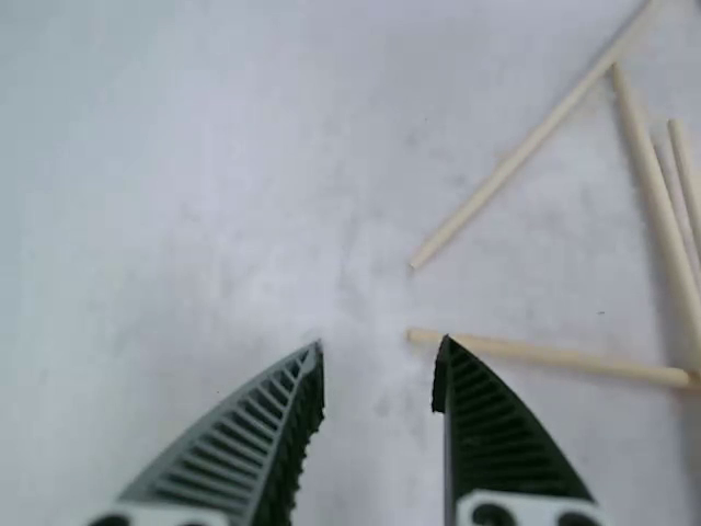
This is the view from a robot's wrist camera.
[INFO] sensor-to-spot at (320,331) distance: 17 cm
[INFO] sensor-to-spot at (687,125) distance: 17 cm
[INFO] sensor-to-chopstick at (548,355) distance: 16 cm
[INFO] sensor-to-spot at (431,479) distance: 15 cm
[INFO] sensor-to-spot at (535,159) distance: 17 cm
